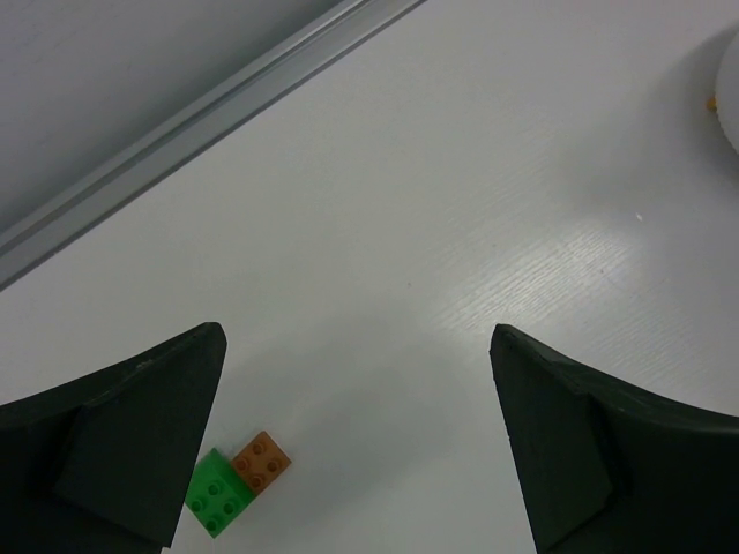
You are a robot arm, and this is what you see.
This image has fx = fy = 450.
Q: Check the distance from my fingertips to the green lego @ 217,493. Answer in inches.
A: 8.6in
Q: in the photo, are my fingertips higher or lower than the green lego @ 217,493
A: higher
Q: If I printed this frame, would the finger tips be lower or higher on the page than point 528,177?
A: lower
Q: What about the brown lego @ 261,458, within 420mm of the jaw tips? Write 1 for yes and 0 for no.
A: 1
